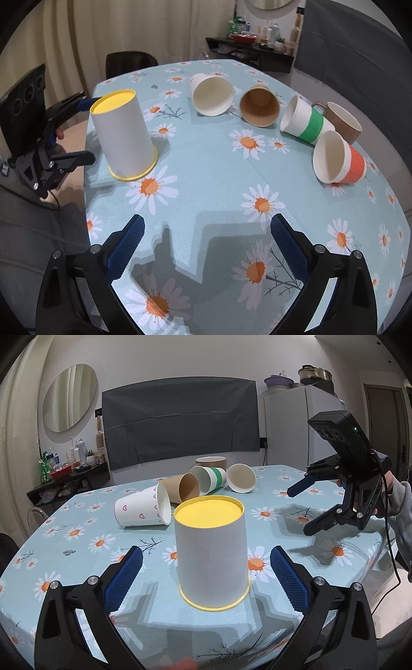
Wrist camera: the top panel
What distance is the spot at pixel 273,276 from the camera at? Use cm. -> 12.1 cm.
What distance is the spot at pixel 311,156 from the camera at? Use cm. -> 22.5 cm.
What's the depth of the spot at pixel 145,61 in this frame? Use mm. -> 590 mm.
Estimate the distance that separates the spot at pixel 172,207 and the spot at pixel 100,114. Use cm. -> 12.1 cm.
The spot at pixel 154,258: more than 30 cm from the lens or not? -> No.
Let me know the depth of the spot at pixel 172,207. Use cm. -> 16.4 cm.
